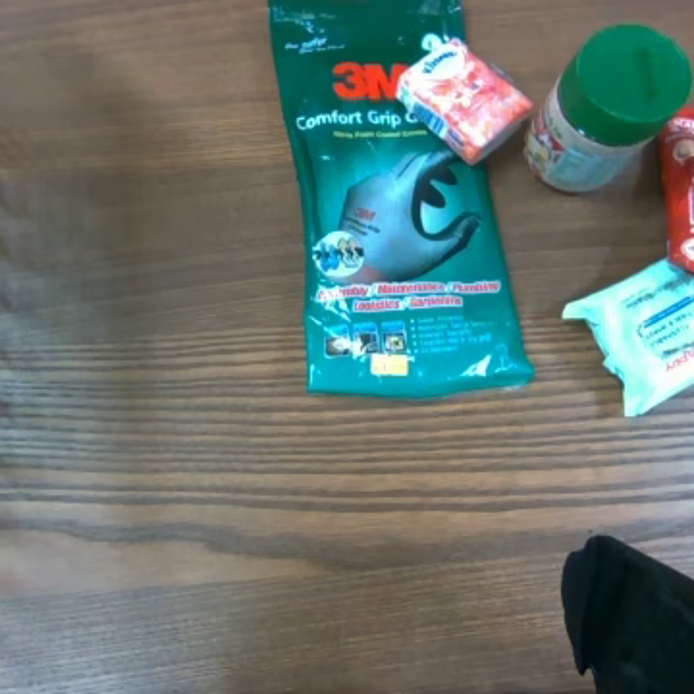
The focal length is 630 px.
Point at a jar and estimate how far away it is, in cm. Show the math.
Location: (621, 87)
Endpoints: (563, 71), (644, 143)
Apparent size = sqrt((644 - 563)^2 + (143 - 71)^2) = 108 px
Physical size: about 6.2 cm
Distance = focal length * physical size / apparent size = 630 * 6.2 / 108 = 36.2 cm
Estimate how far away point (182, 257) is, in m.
0.416
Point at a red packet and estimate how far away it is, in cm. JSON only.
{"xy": [691, 220], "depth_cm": 37.8}
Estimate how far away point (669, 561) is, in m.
0.366
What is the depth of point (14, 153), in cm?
43.6
